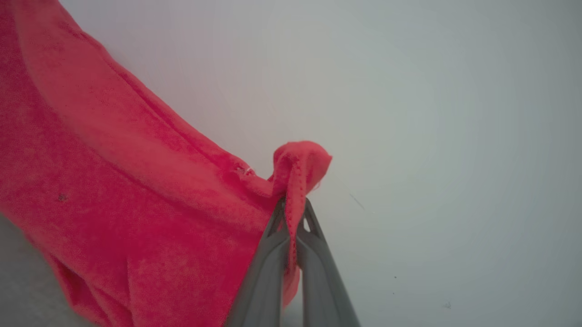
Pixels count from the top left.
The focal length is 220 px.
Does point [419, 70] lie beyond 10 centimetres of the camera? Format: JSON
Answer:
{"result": true}
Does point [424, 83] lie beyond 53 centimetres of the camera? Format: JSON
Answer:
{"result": false}
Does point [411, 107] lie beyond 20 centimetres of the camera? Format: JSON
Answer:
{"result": true}
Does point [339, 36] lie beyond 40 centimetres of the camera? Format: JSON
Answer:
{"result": false}
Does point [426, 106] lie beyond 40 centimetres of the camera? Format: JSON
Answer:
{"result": false}
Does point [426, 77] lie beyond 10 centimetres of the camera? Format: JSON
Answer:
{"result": true}
